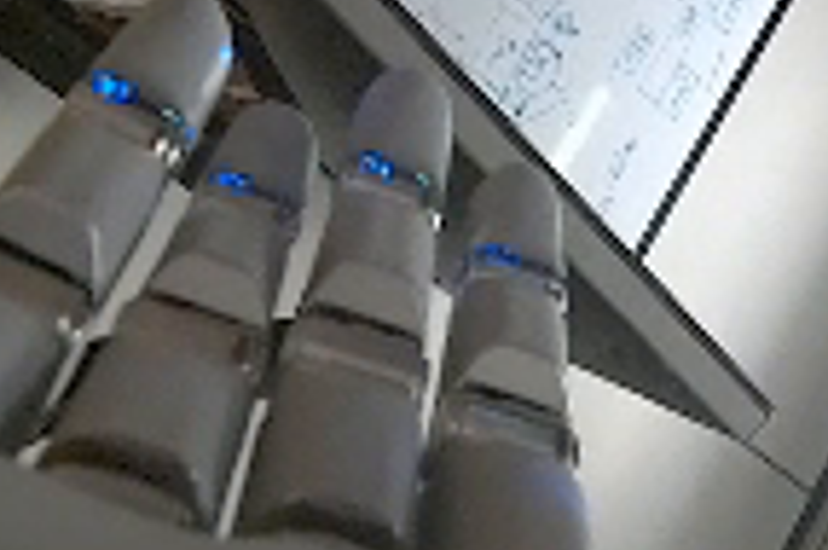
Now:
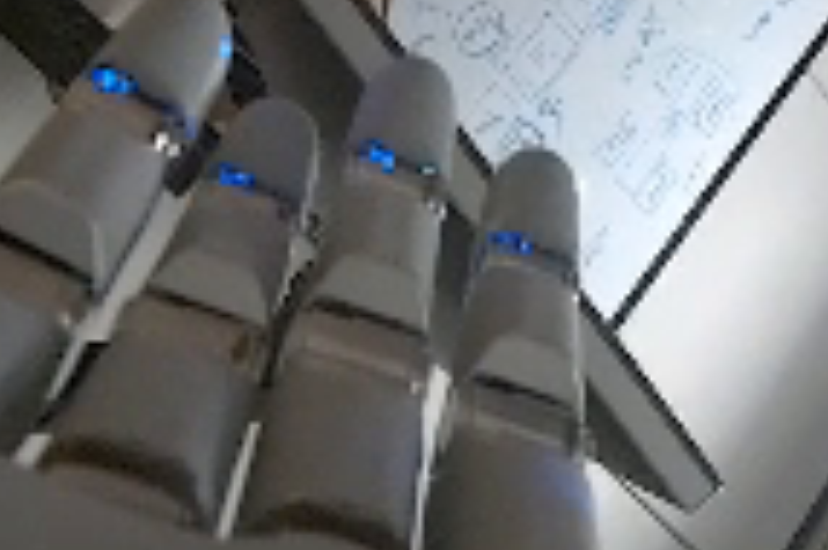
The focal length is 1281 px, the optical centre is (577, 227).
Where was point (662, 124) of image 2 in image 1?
[679, 26]
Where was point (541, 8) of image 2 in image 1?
out of view
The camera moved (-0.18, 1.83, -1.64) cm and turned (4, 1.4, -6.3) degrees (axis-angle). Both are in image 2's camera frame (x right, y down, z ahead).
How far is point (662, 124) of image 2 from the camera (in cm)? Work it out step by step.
Match in image 1: (679, 26)
Lens distortion: small, but non-square pixels can throw off triangulation
Depth ≈ 228.6 cm
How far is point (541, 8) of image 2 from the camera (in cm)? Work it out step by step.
Match in image 1: out of view, so can't triangulate
Depth ≈ 222.2 cm
